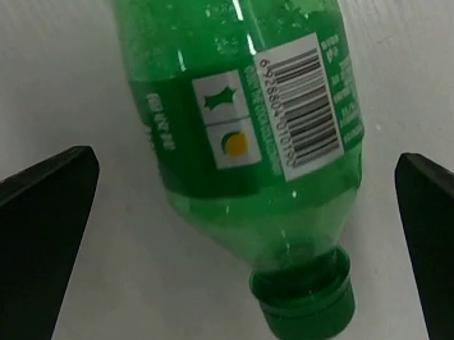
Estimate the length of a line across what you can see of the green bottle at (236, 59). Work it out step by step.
Real size ≈ 5.5 cm
Opposite edges: (128, 80), (345, 39)
Size in the image = √((345 − 128)² + (80 − 39)²) = 221 px
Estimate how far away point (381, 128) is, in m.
0.18
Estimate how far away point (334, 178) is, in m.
0.12
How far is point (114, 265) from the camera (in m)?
0.19
